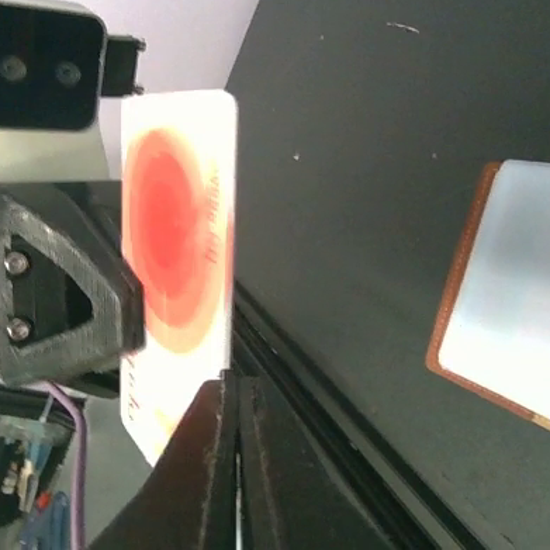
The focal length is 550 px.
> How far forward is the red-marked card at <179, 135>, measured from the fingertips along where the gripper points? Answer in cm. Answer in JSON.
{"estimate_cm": 2.8}
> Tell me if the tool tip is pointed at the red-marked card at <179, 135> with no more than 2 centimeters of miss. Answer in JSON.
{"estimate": false}
